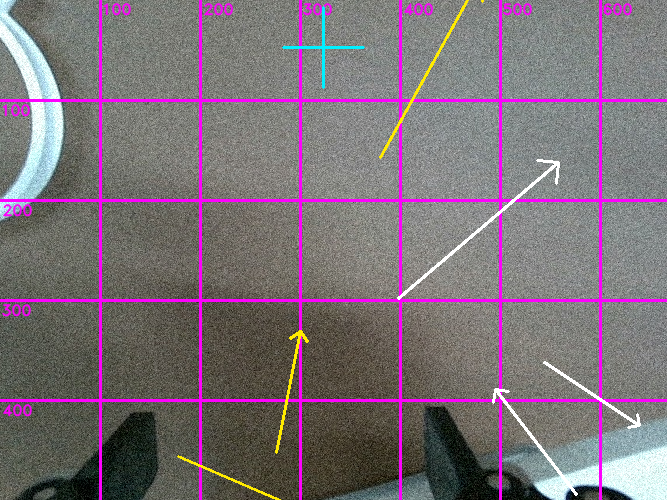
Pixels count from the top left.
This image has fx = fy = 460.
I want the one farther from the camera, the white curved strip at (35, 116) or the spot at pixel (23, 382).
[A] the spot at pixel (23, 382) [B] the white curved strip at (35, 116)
A
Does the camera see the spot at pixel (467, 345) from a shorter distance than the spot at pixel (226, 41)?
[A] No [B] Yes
A
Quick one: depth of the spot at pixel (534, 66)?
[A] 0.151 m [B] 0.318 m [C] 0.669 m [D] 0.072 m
B
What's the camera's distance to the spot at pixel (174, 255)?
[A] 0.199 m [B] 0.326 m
B
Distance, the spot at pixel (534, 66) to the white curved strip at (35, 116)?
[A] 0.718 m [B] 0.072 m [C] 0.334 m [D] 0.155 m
C
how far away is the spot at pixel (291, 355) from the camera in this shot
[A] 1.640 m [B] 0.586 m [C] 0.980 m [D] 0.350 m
D
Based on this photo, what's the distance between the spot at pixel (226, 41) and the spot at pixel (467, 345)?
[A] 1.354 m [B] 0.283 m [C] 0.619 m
B
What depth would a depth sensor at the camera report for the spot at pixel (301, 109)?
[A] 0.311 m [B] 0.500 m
A
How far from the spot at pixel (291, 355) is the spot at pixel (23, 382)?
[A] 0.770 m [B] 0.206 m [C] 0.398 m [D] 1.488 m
B
